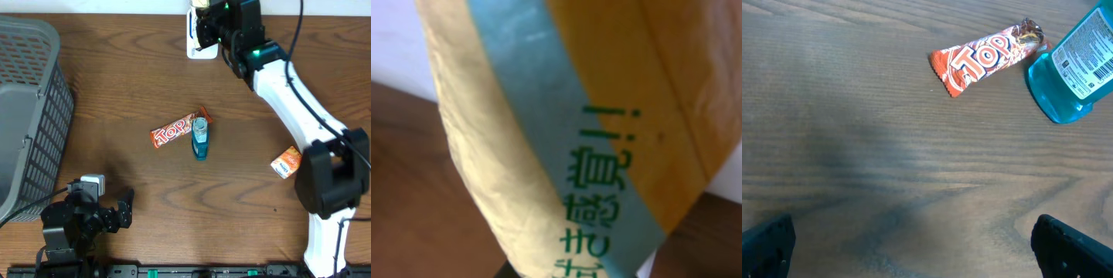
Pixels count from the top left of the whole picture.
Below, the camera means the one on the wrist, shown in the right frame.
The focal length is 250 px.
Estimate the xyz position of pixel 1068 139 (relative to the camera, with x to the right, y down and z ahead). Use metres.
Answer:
(0.150, 0.001, 0.276)

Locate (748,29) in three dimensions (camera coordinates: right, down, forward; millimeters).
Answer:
(-161, -99, 214)

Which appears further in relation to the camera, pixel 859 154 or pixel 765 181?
pixel 859 154

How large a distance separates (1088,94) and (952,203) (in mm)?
166

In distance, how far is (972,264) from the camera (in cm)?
18.5

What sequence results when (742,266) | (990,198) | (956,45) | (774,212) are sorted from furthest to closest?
(956,45), (990,198), (774,212), (742,266)

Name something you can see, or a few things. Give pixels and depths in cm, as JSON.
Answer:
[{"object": "bottle", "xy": [1088, 62], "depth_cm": 23.2}, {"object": "bar", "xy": [987, 60], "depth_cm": 26.6}]

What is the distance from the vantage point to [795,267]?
0.149 metres

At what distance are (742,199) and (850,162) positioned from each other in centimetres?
7.4

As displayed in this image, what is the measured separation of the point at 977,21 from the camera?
12.72 inches

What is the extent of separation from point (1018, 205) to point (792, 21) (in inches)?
10.65

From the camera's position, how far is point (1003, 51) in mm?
278

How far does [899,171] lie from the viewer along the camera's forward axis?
19.9cm

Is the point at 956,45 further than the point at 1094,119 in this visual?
No

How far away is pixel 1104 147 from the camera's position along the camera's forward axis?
28.9 cm

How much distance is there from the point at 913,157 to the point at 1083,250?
14.9 centimetres

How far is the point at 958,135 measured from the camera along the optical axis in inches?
9.22

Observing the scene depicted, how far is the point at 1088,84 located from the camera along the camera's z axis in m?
0.237
